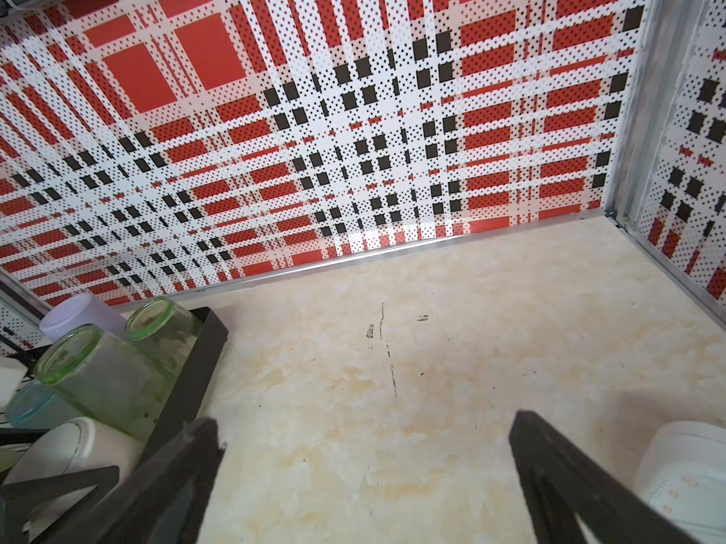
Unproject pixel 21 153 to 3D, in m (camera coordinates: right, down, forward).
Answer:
(-0.570, -0.184, 0.504)

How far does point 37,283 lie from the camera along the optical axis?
26.89 inches

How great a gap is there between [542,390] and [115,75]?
2.216 feet

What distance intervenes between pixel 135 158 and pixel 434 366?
57.0cm

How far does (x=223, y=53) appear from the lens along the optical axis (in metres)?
0.42

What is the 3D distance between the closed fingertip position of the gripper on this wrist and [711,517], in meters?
0.26

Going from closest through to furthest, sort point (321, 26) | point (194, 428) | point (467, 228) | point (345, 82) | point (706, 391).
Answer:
point (194, 428) < point (706, 391) < point (321, 26) < point (345, 82) < point (467, 228)

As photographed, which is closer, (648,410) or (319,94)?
(648,410)

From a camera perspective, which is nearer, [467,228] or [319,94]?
[319,94]

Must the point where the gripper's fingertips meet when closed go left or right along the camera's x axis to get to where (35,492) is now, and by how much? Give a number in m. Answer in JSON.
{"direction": "left", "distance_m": 0.237}

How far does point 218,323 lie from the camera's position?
1.516ft

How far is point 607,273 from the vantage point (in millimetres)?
408

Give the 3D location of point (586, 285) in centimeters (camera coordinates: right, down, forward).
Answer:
(29.7, 1.6, 40.5)

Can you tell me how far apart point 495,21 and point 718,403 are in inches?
17.79

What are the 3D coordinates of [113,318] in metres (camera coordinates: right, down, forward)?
(-0.341, 0.059, 0.417)

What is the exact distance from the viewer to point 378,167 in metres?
0.52

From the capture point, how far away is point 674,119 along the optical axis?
15.55 inches

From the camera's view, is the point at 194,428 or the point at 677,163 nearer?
the point at 194,428

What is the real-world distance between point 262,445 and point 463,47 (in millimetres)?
539

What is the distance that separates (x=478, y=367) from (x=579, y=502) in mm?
313

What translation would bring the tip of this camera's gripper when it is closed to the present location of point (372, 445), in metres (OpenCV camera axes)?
(0.010, 0.126, 0.236)

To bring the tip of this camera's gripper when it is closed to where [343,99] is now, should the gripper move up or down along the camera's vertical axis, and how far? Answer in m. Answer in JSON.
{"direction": "up", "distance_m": 0.291}

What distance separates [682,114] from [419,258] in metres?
0.38

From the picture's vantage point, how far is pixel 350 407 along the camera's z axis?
36.9 cm

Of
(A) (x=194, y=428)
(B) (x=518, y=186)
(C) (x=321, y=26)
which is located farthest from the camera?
(B) (x=518, y=186)

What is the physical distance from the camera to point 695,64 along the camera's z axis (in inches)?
13.95

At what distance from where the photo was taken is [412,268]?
517 millimetres
